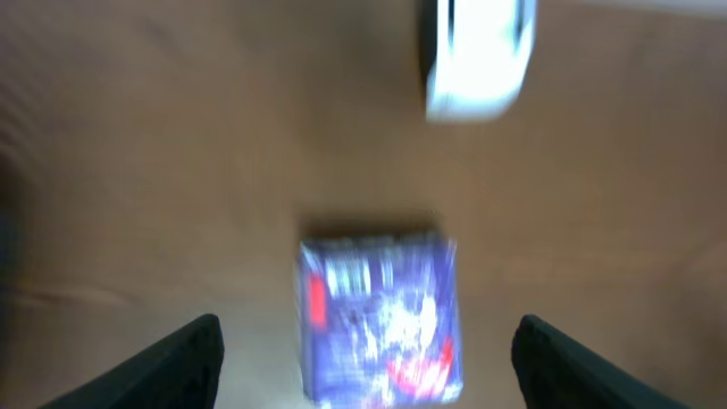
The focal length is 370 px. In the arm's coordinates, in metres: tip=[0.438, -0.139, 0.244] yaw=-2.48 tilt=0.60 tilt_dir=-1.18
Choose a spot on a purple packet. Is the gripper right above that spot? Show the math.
Purple packet: pixel (377, 283)
Going straight down, the gripper lands at: (318, 277)
Offset right in the picture ~ 0.046 m
Offset up in the picture ~ -0.004 m
Picture right, in the arm's axes = (cos(yaw), sin(yaw)) = (cos(-2.48), sin(-2.48)) = (-0.789, -0.614)
Picture up, in the arm's axes = (-sin(yaw), cos(yaw)) = (0.614, -0.789)
Move = offset right * picture right + offset up * picture up = 0.046 * (-0.789, -0.614) + (-0.004) * (0.614, -0.789) = (-0.039, -0.025) m
Target = tip + move = (0.438, -0.139) + (-0.039, -0.025) = (0.399, -0.164) m
Distance to move = sqrt((-0.039)**2 + (-0.025)**2) = 0.046 m
Lined up (within 0.02 m)? 0.046 >= 0.02, so no
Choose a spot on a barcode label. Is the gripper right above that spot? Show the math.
Barcode label: pixel (347, 272)
Going straight down, the gripper lands at: (318, 277)
Offset right in the picture ~ 0.021 m
Offset up in the picture ~ 0.005 m
Picture right, in the arm's axes = (cos(yaw), sin(yaw)) = (cos(-2.48), sin(-2.48)) = (-0.789, -0.614)
Picture up, in the arm's axes = (-sin(yaw), cos(yaw)) = (0.614, -0.789)
Move = offset right * picture right + offset up * picture up = 0.021 * (-0.789, -0.614) + 0.005 * (0.614, -0.789) = (-0.013, -0.017) m
Target = tip + move = (0.438, -0.139) + (-0.013, -0.017) = (0.425, -0.156) m
Distance to move = sqrt((-0.013)**2 + (-0.017)**2) = 0.021 m
Lined up (within 0.02 m)? 0.021 >= 0.02, so no
